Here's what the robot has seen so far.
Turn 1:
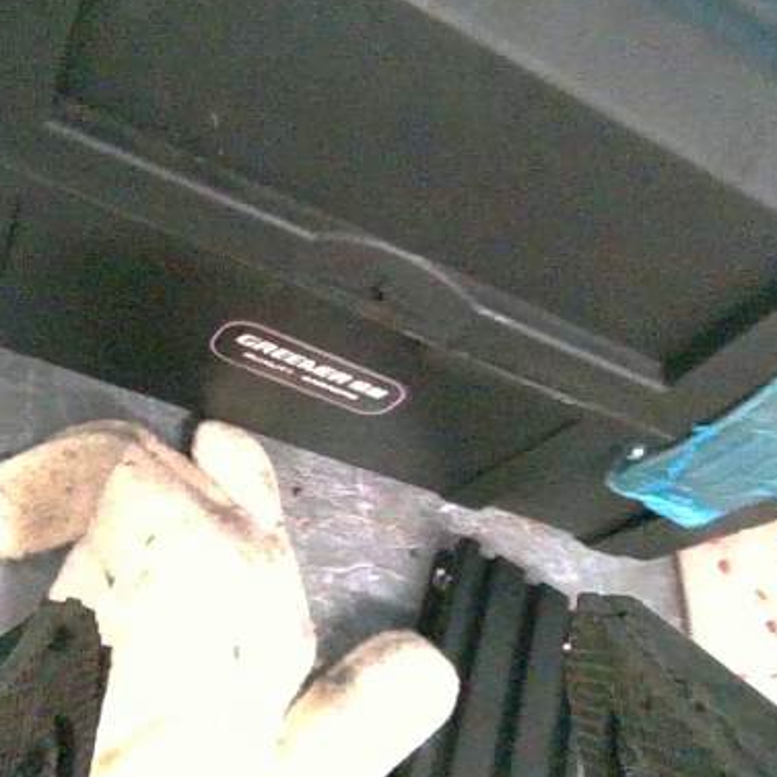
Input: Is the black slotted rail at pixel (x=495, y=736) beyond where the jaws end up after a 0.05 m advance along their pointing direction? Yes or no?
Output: yes
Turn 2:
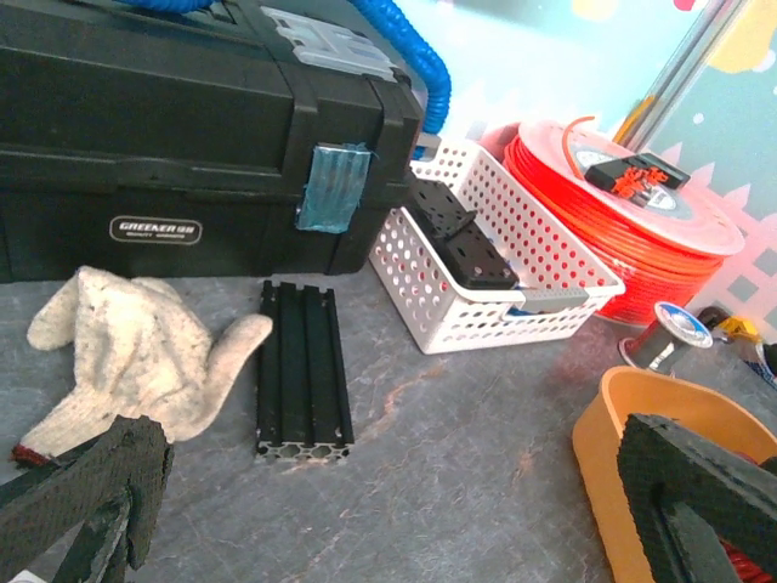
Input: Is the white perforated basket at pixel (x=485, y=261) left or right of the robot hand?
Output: right
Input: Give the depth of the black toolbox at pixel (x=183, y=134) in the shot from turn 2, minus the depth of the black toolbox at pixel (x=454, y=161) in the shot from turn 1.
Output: 0.123 m
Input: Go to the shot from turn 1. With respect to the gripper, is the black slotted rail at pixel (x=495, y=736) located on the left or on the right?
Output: right
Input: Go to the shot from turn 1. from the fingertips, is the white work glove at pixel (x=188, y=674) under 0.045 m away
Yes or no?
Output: no
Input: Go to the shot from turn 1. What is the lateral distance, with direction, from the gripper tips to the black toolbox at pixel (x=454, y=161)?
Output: right: 0.024 m
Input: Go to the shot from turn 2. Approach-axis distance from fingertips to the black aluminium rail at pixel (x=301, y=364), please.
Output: 0.215 m
